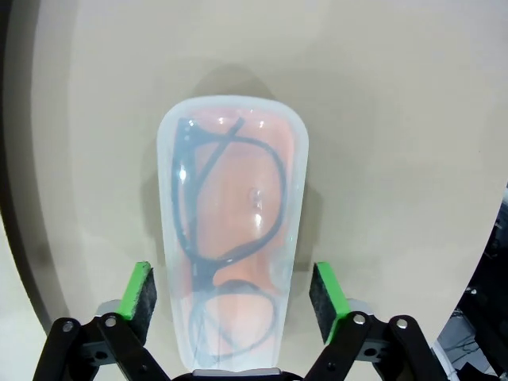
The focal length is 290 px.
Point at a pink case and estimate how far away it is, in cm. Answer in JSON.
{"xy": [230, 198], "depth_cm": 13.2}
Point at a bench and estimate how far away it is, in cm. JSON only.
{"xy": [381, 119], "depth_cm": 12.8}
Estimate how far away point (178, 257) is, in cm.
14.2
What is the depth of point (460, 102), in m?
0.123
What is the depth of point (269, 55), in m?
0.117
